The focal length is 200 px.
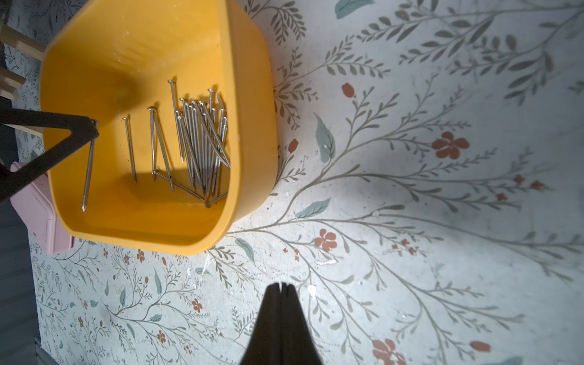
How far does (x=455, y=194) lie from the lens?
11.3cm

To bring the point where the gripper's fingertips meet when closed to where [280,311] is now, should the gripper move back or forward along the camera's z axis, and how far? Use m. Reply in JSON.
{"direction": "back", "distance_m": 0.021}

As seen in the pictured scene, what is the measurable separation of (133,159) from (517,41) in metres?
0.327

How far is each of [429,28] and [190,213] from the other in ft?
0.722

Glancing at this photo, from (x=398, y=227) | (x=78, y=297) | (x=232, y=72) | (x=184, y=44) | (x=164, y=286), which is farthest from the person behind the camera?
(x=78, y=297)

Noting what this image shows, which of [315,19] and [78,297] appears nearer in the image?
[315,19]

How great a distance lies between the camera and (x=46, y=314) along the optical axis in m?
0.454

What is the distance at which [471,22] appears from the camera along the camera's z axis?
10.6 centimetres

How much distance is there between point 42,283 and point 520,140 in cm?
77.7

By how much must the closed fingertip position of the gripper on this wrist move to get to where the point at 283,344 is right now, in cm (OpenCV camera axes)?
(-0.1, -0.4, -3.3)

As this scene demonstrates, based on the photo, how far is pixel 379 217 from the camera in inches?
5.21

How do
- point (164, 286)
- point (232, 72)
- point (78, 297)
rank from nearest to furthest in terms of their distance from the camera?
point (232, 72) → point (164, 286) → point (78, 297)

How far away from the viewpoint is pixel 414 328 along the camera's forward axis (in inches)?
5.03

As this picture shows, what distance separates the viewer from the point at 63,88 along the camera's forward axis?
0.195 metres

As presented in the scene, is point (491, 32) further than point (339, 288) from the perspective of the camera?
No

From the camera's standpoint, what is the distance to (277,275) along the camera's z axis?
0.170 m

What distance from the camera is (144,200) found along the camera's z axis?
242 millimetres

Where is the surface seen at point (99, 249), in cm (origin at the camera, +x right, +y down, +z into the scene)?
(-28.9, 10.4, 32.0)

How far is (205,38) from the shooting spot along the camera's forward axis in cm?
17.6

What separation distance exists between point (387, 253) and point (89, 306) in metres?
0.479

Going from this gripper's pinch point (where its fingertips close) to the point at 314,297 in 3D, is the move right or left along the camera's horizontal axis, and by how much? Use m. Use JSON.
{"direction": "right", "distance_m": 0.023}

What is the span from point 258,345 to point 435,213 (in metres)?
0.115

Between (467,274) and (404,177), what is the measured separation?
0.059 meters

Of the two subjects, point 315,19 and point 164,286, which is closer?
point 315,19

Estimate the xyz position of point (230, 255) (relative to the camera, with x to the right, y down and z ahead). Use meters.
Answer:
(-0.050, 0.068, 0.193)

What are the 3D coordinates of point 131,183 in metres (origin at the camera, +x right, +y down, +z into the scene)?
(-0.181, 0.006, 0.244)

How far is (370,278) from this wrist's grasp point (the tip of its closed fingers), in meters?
0.072
